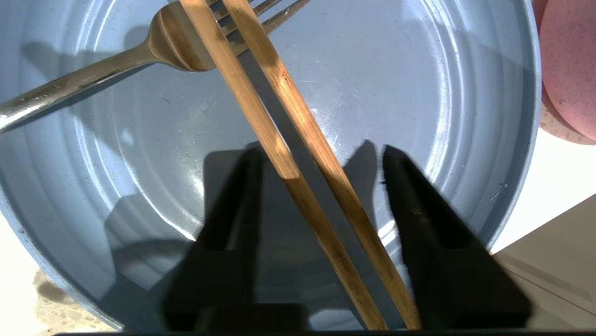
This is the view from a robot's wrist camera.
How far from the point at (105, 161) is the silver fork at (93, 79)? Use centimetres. 3.2
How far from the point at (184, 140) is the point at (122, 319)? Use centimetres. 7.2
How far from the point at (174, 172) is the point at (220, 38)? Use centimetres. 5.9
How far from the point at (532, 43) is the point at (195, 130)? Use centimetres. 13.7
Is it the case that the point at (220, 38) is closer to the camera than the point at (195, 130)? yes
